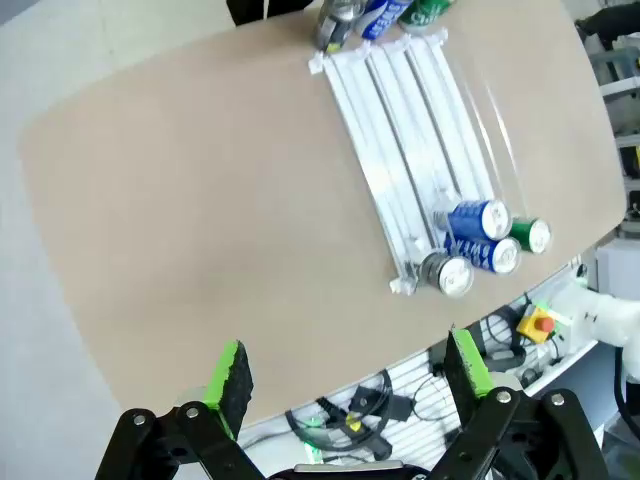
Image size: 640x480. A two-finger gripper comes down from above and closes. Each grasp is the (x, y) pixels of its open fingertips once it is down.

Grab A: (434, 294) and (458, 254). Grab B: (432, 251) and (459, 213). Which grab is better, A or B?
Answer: A

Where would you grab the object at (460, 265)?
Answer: [[433, 297], [450, 246]]

